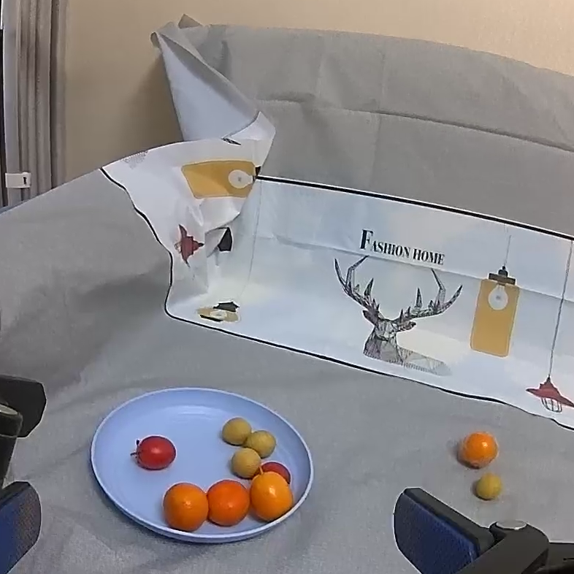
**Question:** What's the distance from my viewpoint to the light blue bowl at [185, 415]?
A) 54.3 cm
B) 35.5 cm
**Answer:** A

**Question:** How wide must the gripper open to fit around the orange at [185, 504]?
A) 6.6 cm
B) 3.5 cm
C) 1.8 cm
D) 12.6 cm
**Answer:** B

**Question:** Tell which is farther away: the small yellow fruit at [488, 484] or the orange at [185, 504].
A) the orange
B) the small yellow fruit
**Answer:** B

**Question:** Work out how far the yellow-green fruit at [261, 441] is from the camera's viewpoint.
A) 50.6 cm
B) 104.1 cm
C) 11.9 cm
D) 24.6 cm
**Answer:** A

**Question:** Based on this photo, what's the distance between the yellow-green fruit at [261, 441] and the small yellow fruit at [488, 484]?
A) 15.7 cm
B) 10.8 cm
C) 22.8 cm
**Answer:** C

